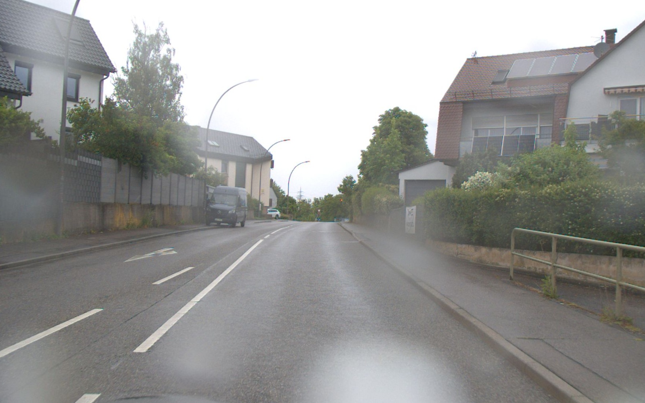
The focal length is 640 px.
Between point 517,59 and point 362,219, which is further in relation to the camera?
point 362,219

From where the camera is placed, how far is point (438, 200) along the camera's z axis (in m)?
18.7

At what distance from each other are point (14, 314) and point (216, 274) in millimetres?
5599

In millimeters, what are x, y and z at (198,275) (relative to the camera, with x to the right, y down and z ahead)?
(-2672, 1509, 13798)

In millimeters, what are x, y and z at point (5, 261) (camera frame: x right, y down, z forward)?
(-7292, 1310, 14829)

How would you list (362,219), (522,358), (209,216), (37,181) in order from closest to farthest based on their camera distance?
(522,358) < (37,181) < (209,216) < (362,219)

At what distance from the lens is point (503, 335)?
281 inches

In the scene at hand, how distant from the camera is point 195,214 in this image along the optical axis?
141 feet

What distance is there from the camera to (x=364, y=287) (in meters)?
12.0

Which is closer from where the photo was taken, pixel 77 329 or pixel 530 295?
pixel 77 329

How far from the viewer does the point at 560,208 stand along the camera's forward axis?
533 inches

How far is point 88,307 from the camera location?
9.37 meters

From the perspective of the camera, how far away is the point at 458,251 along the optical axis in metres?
17.4

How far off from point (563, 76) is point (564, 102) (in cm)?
230

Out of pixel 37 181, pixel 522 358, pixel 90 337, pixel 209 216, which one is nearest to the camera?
pixel 522 358

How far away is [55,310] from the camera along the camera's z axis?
9.06 m

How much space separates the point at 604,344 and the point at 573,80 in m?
30.5

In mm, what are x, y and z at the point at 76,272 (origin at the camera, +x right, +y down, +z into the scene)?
(-5390, 1490, 14101)

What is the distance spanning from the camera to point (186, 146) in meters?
40.0

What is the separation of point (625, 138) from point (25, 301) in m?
25.9

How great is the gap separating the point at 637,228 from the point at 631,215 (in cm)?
27

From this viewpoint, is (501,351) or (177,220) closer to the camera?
(501,351)

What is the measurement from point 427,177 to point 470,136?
3515 mm
